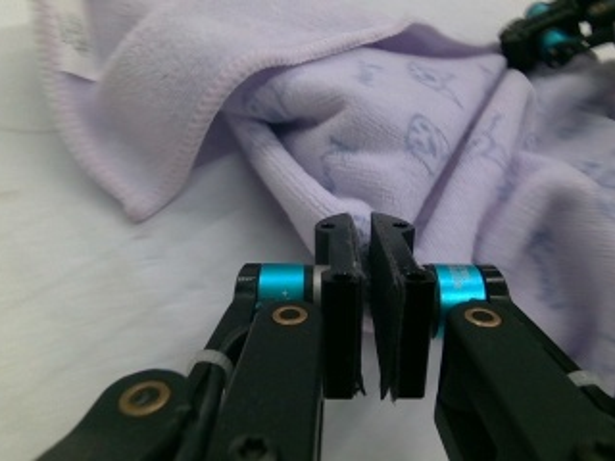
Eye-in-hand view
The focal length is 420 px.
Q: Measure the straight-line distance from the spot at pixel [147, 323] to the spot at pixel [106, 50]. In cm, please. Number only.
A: 9.8
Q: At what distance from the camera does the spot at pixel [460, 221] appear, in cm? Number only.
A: 13.7
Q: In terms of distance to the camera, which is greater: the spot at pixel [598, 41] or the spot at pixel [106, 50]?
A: spot at pixel [598, 41]
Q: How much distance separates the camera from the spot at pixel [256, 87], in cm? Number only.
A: 13.2
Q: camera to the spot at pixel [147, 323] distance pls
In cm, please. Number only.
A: 11.9
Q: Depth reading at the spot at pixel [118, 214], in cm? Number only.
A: 13.8
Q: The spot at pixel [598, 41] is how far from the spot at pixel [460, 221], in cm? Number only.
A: 16.4
